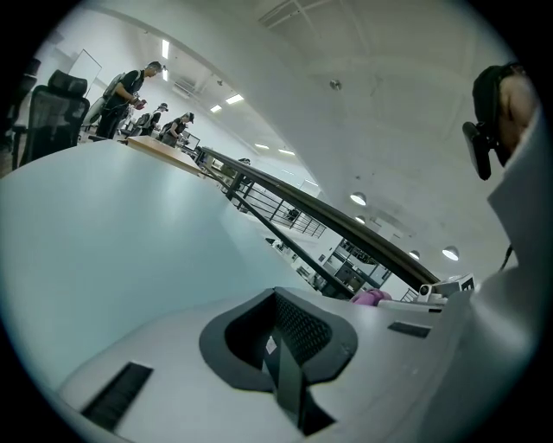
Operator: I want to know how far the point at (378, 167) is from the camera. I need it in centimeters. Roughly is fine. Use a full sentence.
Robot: The point at (378, 167) is at a depth of 306 centimeters.
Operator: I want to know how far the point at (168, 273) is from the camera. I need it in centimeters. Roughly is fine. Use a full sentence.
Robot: The point at (168, 273) is at a depth of 15 centimeters.
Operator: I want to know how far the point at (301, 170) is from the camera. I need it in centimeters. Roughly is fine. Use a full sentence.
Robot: The point at (301, 170) is at a depth of 592 centimeters.
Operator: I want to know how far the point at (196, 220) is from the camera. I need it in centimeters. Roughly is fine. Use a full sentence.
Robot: The point at (196, 220) is at a depth of 33 centimeters.
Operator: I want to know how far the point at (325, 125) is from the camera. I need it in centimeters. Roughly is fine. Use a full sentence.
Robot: The point at (325, 125) is at a depth of 287 centimeters.
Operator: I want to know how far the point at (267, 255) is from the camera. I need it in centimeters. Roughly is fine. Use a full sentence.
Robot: The point at (267, 255) is at a depth of 40 centimeters.
